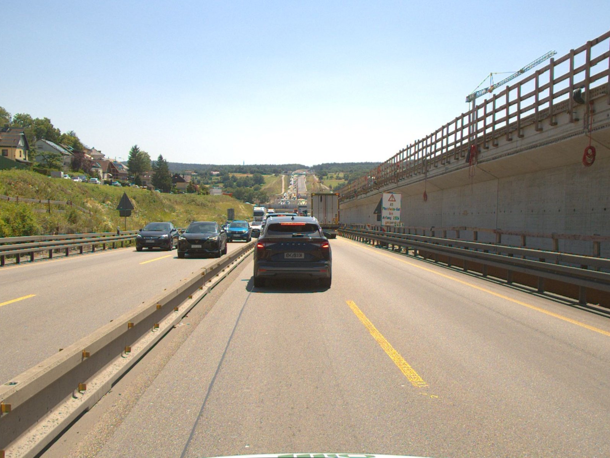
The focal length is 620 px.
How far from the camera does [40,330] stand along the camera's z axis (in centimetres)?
864

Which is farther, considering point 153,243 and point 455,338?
point 153,243

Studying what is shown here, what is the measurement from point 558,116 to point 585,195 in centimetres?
255

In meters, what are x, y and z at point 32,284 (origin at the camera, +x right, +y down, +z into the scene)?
(-6.54, 1.27, 14.65)

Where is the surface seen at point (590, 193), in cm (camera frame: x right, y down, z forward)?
(885, -105, 1922)

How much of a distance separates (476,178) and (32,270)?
67.1 ft

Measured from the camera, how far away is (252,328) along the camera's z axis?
28.8 ft

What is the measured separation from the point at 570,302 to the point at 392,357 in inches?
257

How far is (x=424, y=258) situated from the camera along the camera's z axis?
84.1ft

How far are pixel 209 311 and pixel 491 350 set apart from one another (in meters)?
4.87

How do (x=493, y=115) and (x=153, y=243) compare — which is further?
(x=153, y=243)

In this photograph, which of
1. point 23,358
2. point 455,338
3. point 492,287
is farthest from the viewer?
point 492,287

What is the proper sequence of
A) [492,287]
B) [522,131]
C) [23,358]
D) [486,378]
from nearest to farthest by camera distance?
[486,378], [23,358], [492,287], [522,131]

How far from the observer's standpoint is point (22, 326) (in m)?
8.95

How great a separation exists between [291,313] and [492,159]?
17508mm

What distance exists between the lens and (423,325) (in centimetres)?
917

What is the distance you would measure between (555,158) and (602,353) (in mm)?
14825

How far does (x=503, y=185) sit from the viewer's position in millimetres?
26891

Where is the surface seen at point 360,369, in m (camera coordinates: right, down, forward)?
(0.59, 1.43, 6.61)

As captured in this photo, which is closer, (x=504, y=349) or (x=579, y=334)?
(x=504, y=349)

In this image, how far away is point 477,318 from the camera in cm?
989

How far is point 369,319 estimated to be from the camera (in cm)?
971

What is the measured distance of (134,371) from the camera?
638 cm
